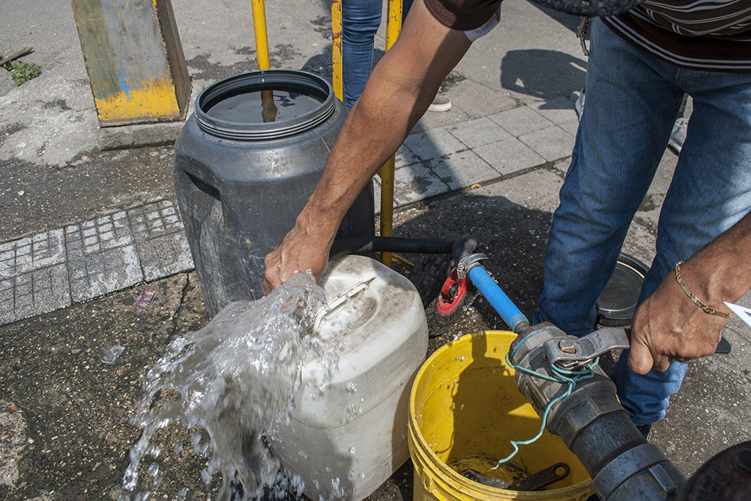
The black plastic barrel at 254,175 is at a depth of 141 centimeters.
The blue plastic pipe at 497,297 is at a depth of 128 centimeters.
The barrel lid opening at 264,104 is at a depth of 162 centimeters.
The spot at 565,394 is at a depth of 111 centimeters.
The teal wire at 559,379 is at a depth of 111 centimeters.
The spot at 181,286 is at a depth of 210 centimeters.
